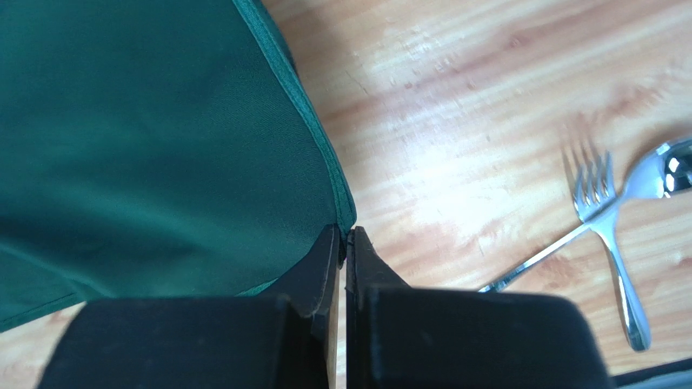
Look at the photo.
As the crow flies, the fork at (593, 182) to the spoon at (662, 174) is 3cm.
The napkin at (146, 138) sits 21cm from the camera.
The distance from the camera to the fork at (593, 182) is 21cm.
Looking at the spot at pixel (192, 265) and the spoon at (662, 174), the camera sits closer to the spoon at (662, 174).
